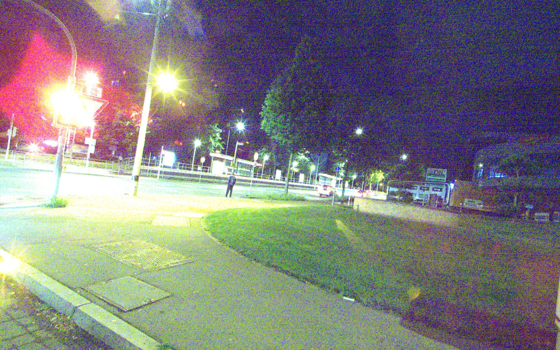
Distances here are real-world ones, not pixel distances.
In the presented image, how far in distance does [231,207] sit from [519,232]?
33.4 ft

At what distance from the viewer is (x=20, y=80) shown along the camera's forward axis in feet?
134

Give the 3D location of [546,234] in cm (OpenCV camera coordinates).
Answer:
(754, 140, 819)

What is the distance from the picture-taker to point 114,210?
8.91m

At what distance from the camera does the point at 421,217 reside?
759cm

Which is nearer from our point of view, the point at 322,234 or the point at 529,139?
the point at 322,234

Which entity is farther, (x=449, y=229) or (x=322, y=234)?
(x=449, y=229)

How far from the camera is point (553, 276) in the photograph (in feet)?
15.7

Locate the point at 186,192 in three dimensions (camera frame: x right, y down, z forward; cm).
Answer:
(-686, 65, 2079)

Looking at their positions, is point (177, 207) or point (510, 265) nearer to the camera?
point (510, 265)

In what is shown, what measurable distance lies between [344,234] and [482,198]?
6111 cm

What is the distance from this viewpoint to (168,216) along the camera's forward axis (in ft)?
28.7

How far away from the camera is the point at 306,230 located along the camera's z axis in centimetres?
658

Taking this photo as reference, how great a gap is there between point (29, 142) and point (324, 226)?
62399mm

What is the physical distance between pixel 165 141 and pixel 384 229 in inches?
2806

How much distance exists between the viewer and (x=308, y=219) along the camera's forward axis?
746 cm

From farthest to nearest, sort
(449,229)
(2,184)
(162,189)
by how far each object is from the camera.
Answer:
(162,189) > (2,184) > (449,229)

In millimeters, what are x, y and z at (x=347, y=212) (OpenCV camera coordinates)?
(1810, 783, 7880)

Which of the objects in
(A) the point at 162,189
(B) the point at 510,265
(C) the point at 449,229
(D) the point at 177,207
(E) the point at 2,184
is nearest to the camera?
(B) the point at 510,265

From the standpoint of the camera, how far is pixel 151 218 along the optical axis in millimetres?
8044

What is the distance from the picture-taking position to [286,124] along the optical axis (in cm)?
2320

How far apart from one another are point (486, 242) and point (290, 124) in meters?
17.9

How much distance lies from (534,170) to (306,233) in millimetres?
9721
